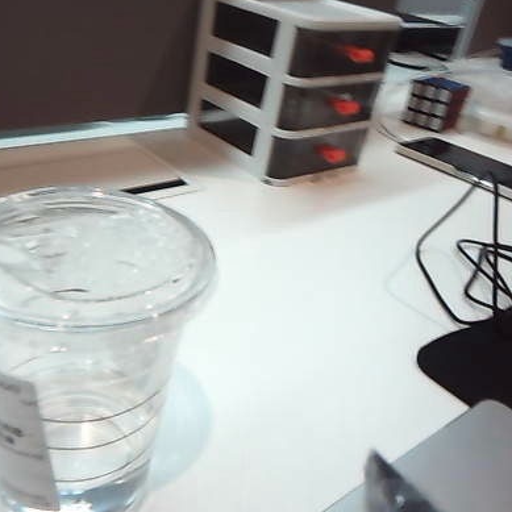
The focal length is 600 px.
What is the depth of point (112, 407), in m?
0.203
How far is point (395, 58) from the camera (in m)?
1.237
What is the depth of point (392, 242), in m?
0.510
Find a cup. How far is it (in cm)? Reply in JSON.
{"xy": [71, 349], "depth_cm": 18.1}
